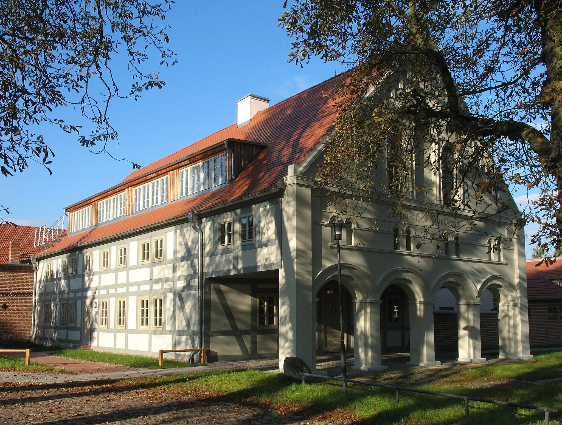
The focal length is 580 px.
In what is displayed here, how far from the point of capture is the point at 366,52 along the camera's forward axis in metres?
11.6

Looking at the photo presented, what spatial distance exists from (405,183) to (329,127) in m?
6.71

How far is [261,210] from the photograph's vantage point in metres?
17.9

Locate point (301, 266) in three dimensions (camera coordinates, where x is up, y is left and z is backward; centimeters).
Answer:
(-150, -58, -1627)

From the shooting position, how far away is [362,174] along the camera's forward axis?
17.5m

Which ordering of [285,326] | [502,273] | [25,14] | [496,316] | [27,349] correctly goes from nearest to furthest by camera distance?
[25,14] < [285,326] < [27,349] < [502,273] < [496,316]

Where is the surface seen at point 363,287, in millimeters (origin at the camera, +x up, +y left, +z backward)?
(-2288, -2532, -17812)

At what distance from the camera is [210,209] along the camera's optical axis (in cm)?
1956

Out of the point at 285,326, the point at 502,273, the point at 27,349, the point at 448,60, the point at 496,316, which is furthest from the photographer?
the point at 496,316

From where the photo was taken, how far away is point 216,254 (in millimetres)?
19766

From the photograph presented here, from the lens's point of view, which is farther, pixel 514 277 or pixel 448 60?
pixel 514 277

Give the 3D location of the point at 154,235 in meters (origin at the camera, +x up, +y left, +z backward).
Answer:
(-0.91, 5.02, -23.06)

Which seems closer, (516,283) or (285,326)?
(285,326)

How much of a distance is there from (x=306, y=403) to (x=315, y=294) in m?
5.28

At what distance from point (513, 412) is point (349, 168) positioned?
551 cm

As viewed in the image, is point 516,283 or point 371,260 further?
point 516,283

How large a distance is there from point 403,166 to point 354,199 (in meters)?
1.57

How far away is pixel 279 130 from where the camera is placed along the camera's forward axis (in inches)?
852

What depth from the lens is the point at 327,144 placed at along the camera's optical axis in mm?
11711

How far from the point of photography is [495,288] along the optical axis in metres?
22.8

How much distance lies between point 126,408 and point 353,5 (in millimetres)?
8972

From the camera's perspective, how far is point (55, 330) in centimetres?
3052

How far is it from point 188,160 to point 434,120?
1340cm
